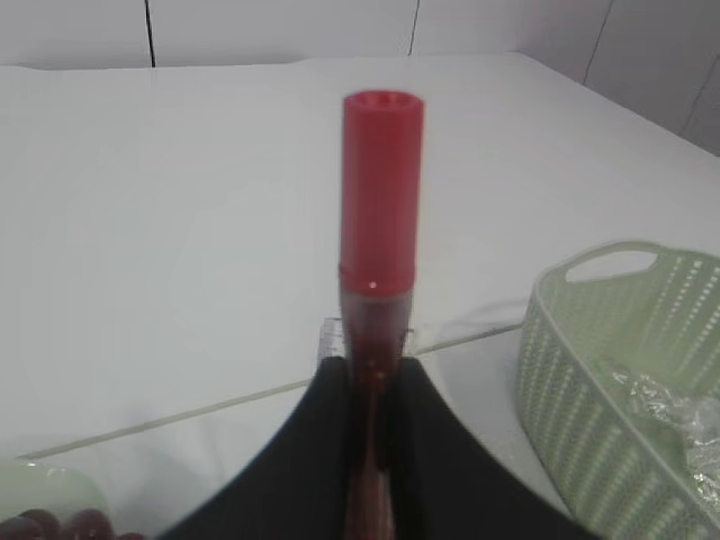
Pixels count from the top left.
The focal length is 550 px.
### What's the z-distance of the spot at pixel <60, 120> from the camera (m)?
It's roughly 0.587 m from the lens.

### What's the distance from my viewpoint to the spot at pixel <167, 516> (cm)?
Estimated at 26.8 cm.

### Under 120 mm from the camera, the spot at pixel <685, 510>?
Nope.

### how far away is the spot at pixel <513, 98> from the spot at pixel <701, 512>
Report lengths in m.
Best guess: 0.685 m.

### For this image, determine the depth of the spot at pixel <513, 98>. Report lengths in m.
Maybe 0.801 m.

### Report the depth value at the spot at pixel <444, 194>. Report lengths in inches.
The spot at pixel <444, 194> sits about 21.9 in away.

